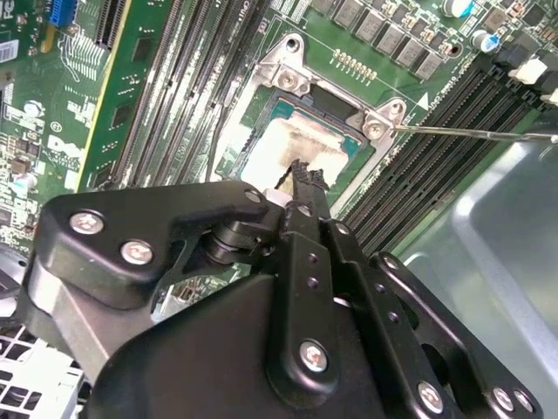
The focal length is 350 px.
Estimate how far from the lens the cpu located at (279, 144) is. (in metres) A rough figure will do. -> 0.16 metres.
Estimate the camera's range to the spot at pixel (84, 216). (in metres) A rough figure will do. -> 0.07 metres.
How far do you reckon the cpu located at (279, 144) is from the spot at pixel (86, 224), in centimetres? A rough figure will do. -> 11 centimetres.
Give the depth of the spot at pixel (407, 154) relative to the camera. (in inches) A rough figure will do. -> 7 inches.
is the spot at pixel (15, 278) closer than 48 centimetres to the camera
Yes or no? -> Yes.
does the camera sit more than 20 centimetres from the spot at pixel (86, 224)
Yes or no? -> No.
